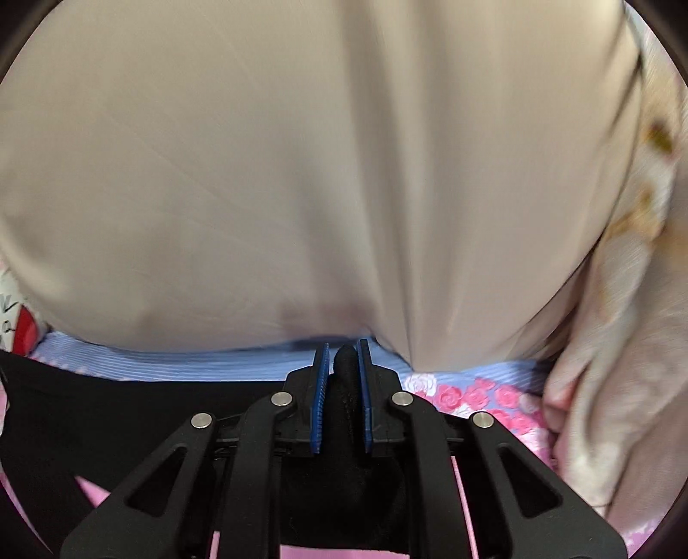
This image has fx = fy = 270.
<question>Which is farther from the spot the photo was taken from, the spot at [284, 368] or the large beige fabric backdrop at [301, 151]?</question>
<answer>It's the spot at [284, 368].</answer>
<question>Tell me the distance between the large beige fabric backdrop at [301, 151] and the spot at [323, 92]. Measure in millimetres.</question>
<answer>42mm</answer>
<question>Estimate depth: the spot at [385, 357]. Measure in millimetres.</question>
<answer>The spot at [385, 357] sits about 339mm away.</answer>
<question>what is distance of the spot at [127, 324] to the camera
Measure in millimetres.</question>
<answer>About 238mm.</answer>
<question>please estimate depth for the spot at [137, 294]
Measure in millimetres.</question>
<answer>209mm.</answer>
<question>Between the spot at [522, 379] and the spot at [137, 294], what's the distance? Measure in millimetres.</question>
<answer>It comes to 462mm.</answer>
